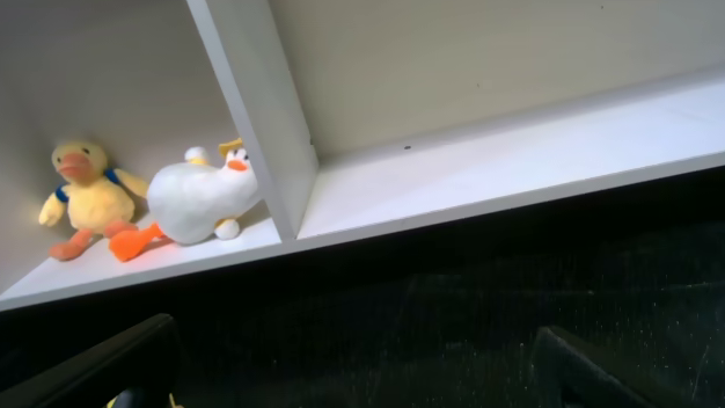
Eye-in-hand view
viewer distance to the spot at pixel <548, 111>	44.3 cm
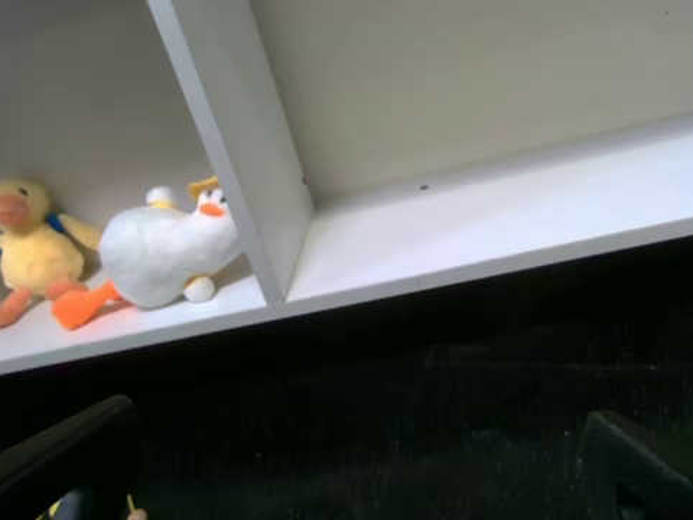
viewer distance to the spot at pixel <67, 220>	45.1 cm
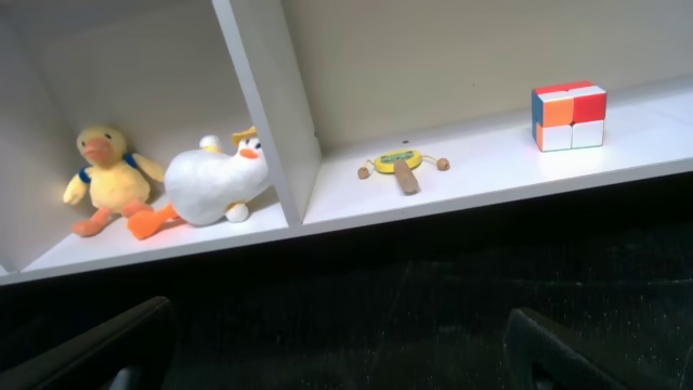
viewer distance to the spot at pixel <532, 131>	39.3 cm
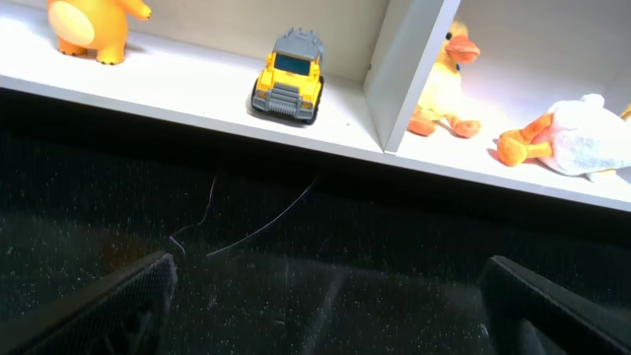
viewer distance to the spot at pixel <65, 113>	39.3 cm
